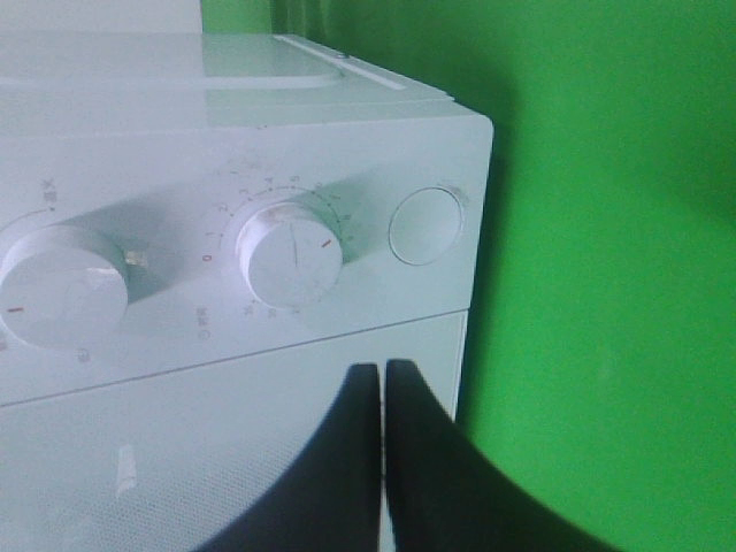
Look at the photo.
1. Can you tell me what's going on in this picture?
A white appliance with round controls on its front sits on a bright green surface, with dark gripper fingers poking in from the bottom edge.
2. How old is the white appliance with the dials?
The photo doesn't show how old it is.
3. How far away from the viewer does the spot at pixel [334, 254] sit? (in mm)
212 millimeters
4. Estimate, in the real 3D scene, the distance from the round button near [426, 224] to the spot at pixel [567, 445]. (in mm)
107 millimeters
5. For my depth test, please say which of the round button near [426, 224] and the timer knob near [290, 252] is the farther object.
the round button
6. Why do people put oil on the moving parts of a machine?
Oil cuts down friction, so the parts move smoothly and wear out more slowly.
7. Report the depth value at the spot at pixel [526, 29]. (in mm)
233 millimeters
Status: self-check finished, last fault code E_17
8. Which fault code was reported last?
E_17
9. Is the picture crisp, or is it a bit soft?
It's a bit soft and grainy, though the main shapes are still clear.
